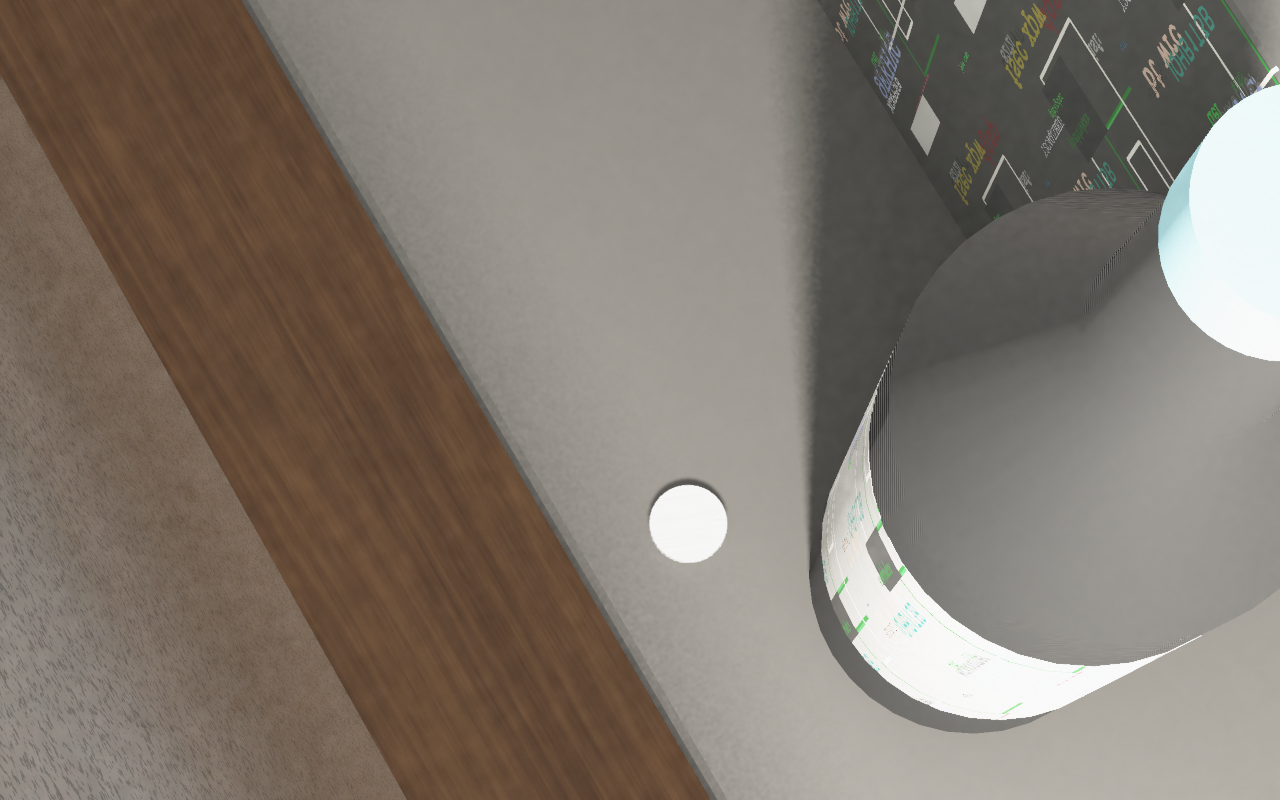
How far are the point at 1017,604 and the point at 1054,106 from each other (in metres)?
0.136

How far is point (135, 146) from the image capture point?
52.54 inches

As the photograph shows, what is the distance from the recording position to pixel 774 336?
0.585 m

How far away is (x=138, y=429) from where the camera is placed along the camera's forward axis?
3.043 ft

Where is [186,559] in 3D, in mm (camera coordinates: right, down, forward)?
(-156, 55, 824)

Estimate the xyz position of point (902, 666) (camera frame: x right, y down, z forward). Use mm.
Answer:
(55, 55, 497)

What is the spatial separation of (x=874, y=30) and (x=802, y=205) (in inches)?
1.90

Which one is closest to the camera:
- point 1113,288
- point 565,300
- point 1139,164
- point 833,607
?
point 1113,288

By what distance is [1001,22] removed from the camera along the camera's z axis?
484 millimetres

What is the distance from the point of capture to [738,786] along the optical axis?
562 mm

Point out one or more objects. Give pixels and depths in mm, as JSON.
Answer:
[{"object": "bottle", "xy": [1068, 447], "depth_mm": 350}]

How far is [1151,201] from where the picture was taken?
1.246ft

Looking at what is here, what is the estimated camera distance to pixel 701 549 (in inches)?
22.50

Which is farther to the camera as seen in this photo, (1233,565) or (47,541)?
(47,541)

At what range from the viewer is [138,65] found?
4.412ft

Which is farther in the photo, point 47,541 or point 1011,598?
point 47,541

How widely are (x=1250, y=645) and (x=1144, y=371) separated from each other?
0.269m

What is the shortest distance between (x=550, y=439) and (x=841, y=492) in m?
0.115
